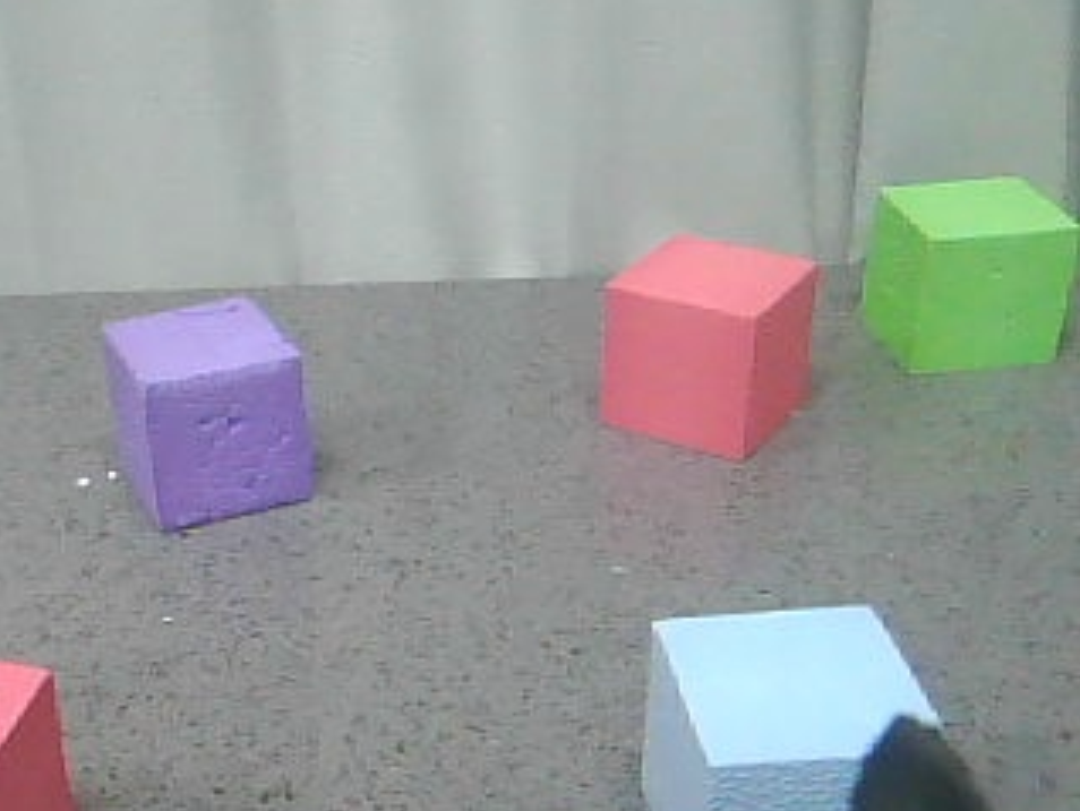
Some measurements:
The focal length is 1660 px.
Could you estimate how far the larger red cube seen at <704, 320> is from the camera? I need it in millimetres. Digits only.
607

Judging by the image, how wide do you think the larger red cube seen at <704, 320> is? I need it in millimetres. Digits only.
82

